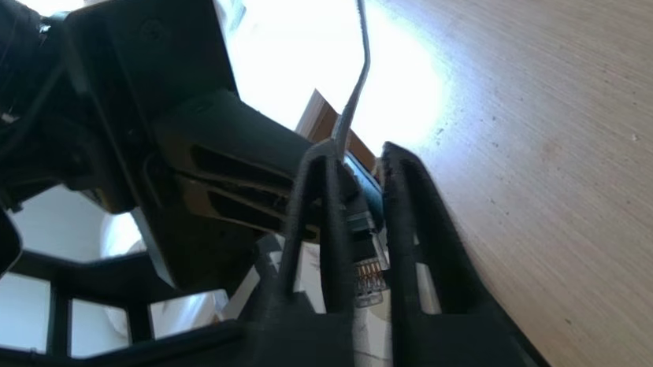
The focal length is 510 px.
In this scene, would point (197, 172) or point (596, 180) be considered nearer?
point (197, 172)

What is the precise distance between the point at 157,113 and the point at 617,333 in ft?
1.15

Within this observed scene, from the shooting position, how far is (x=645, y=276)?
0.36 meters

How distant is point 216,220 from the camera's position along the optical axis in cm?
19.7

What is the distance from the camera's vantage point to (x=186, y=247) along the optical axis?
0.645 ft

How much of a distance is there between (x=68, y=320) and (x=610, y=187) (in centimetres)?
38.2

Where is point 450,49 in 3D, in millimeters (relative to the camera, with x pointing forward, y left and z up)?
(577, -139, 153)

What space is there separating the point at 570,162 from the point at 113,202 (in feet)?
1.22

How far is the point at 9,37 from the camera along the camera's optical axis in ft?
0.64

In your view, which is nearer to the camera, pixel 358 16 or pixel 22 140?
pixel 22 140

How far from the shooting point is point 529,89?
47.5 centimetres

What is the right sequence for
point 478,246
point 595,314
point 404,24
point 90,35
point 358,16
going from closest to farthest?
point 90,35 < point 595,314 < point 478,246 < point 404,24 < point 358,16

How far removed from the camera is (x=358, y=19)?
766 mm

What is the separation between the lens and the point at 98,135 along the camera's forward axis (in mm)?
167

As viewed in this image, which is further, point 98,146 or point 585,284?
point 585,284

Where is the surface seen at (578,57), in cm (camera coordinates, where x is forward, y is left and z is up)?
(44.2, -21.6, 10.9)

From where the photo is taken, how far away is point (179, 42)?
0.542 feet

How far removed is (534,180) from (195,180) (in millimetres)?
362

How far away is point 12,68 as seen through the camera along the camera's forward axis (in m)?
0.20

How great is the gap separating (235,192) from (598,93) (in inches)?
14.60

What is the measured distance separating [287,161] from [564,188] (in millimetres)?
349

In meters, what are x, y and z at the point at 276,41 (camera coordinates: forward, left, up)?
(1.010, 0.101, 0.284)

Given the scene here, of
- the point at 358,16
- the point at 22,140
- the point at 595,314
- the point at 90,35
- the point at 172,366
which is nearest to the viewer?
the point at 90,35
